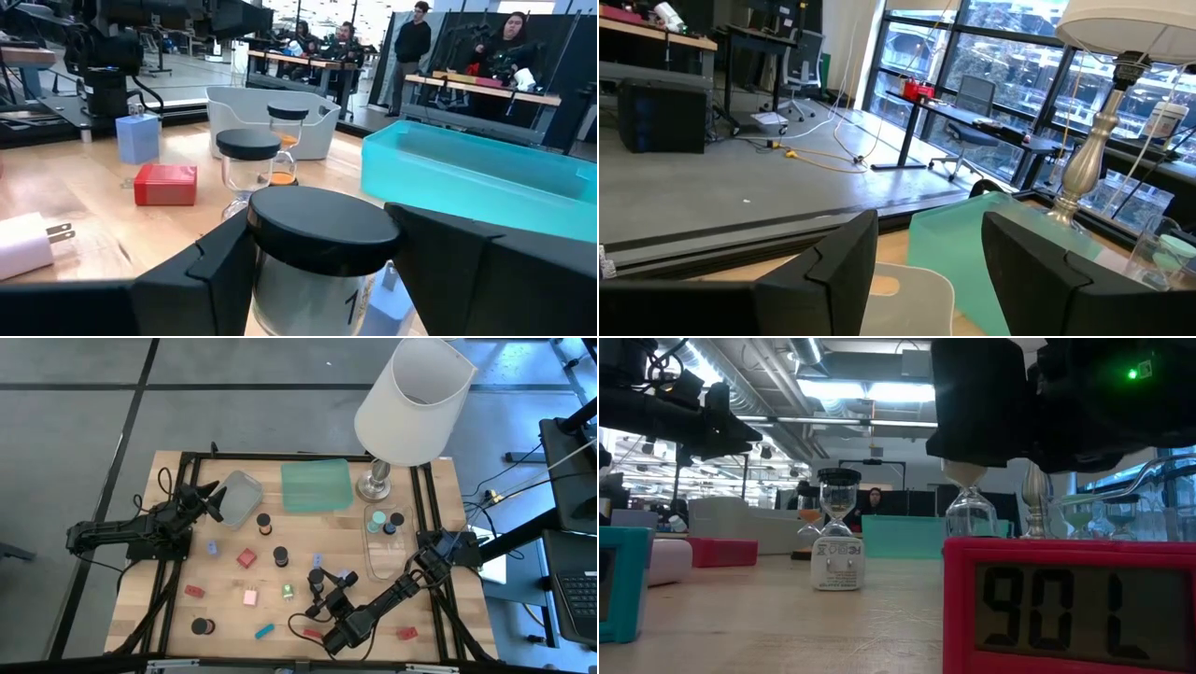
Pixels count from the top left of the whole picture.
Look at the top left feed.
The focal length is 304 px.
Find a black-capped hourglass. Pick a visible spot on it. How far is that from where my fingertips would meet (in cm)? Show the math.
Where the fingertips would meet: at (327, 217), depth ~ 10.9 cm
Black-capped hourglass: at (319, 251), depth ~ 7.2 cm
Forward = object depth - fingertip depth = 7.2 - 10.9 = -3.7 cm
Right of the fingertips ~ -0.5 cm
Down from the fingertips ~ 0.2 cm
Straight-line distance = sqrt(forward**2 + right**2 + down**2) = sqrt((-3.7)**2 + (-0.5)**2 + 0.2**2) = 3.7 cm
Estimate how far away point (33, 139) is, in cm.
39.8
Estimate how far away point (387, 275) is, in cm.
15.9
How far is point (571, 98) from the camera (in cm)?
267.7
